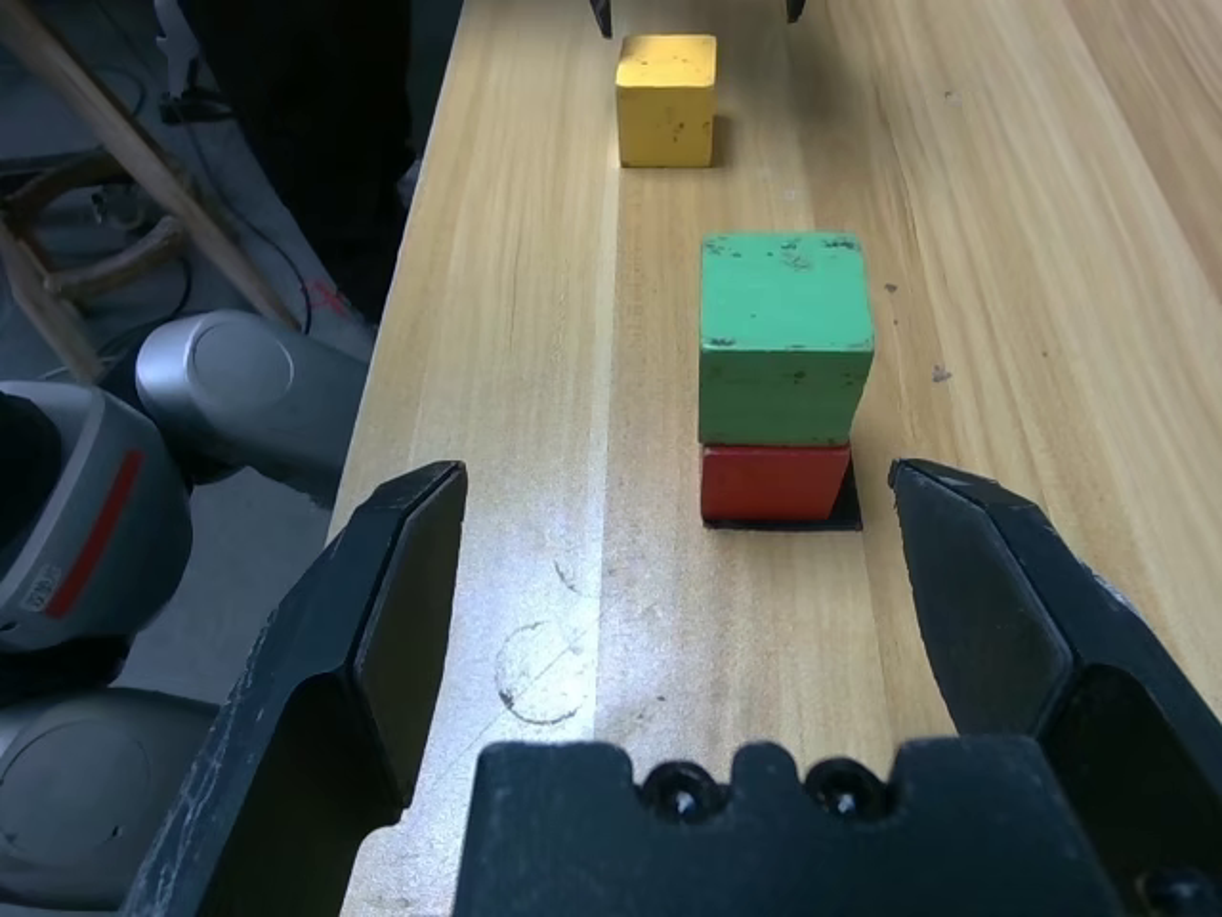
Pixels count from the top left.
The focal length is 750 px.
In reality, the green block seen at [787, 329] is 3.9 centimetres wide.
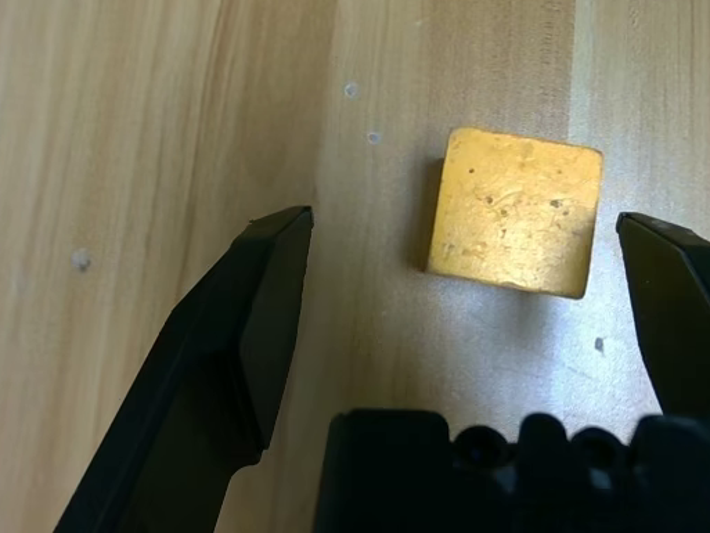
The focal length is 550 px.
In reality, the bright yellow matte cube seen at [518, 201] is 3.8 centimetres wide.
